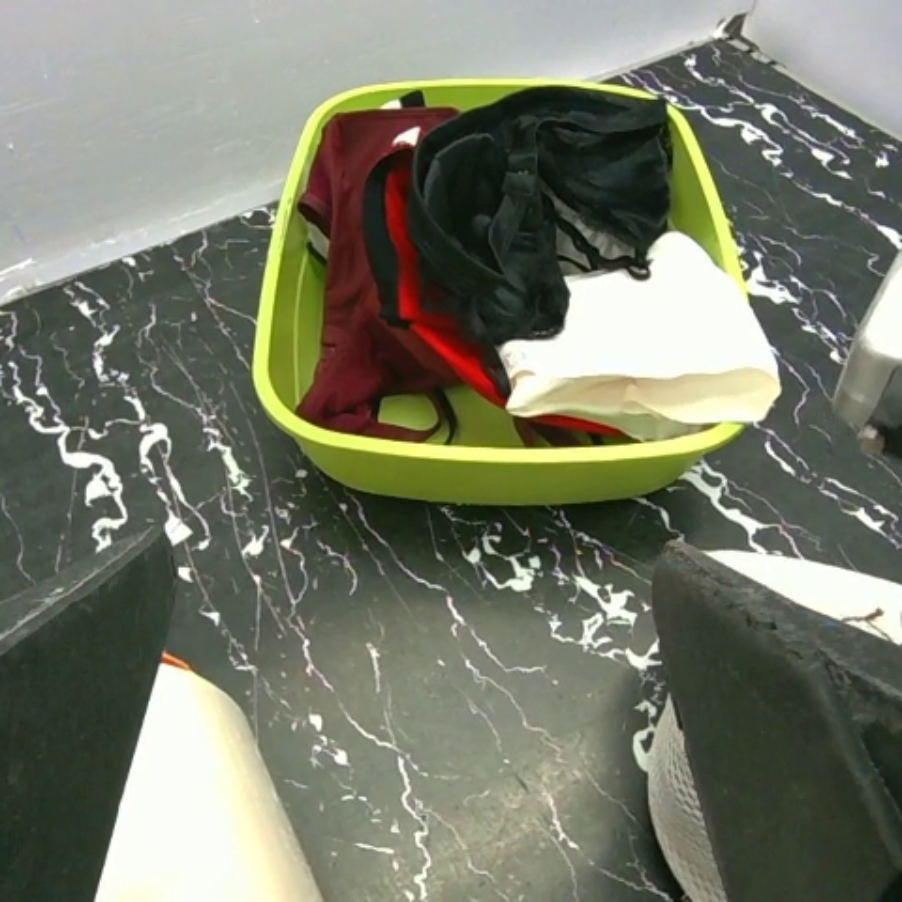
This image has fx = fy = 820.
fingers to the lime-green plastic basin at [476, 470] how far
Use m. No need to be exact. From the fingertips, the distance to the lime-green plastic basin at [476, 470] comes to 0.27m.
